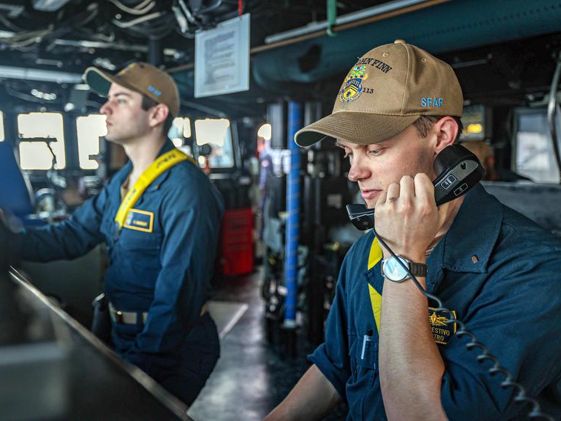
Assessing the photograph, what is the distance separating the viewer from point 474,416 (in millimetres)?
1014

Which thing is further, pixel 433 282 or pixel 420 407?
pixel 433 282

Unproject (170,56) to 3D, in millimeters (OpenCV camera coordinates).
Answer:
(-1576, -2194, 7518)

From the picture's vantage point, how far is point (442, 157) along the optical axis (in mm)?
1271

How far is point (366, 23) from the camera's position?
10.1ft

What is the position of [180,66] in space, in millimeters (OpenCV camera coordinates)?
(-1029, -1482, 5422)

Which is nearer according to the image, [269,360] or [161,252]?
[161,252]

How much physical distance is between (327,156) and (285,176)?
0.49 metres

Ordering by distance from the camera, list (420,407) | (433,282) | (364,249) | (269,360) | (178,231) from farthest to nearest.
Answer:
(269,360)
(178,231)
(364,249)
(433,282)
(420,407)

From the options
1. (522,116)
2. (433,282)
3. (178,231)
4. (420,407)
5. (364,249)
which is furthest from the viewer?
(522,116)

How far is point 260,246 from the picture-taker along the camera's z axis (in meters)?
8.45

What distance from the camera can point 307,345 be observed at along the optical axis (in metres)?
4.84

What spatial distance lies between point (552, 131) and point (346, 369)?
2120 millimetres

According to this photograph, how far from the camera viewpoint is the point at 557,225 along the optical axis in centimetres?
273

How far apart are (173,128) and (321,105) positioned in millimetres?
4156

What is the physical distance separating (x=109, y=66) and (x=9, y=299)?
7467mm

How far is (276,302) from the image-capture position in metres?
4.85

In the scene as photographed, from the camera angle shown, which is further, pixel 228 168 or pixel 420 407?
pixel 228 168

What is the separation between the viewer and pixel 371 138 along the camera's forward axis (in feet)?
4.16

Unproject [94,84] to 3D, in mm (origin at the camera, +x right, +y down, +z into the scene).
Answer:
(-1004, -678, 2830)

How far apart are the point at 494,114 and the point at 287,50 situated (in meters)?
3.67

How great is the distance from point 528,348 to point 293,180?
11.7ft

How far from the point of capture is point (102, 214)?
261 centimetres
